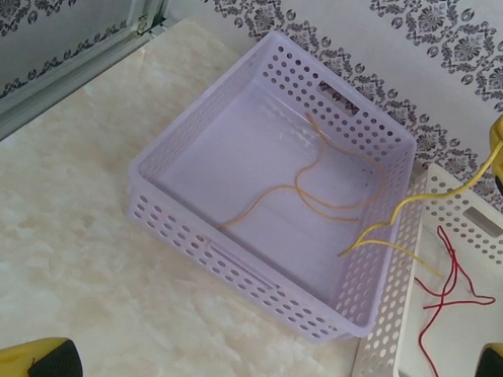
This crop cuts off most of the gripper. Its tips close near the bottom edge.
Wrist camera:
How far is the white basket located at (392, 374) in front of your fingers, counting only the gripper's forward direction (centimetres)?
18 centimetres forward.
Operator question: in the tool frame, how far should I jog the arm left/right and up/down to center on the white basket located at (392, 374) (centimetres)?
It's 10 centimetres right and 20 centimetres down in the gripper's frame.
